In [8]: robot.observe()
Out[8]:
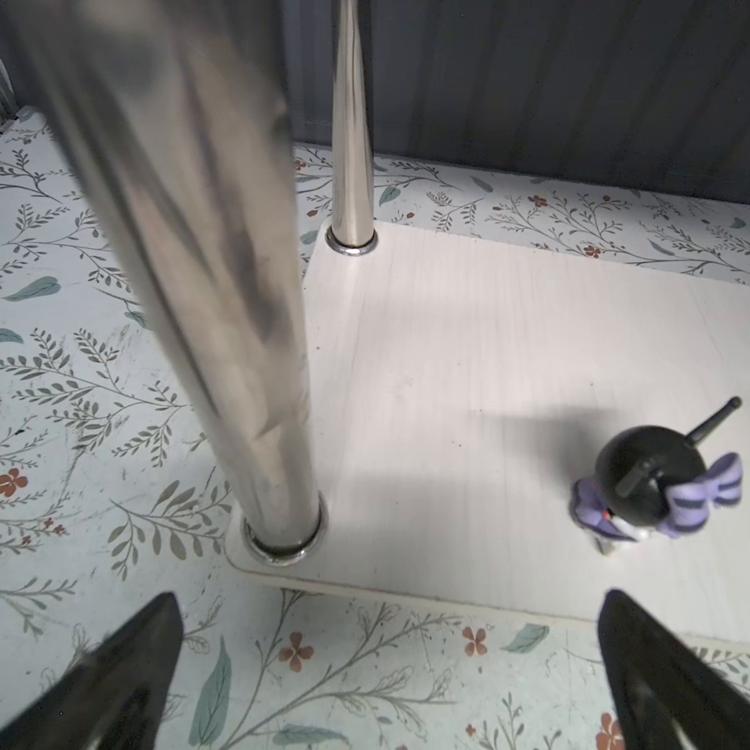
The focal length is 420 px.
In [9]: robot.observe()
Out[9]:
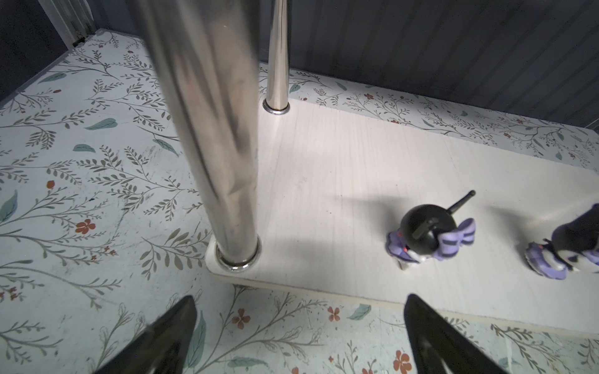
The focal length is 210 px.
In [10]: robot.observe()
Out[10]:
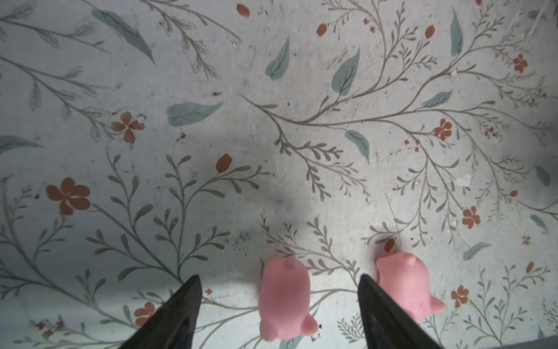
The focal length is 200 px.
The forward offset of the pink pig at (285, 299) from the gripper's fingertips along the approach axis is 0.7 centimeters.
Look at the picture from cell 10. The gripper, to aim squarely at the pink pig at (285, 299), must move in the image down.
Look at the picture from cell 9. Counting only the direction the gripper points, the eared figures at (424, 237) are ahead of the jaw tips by 4.2 centimeters.
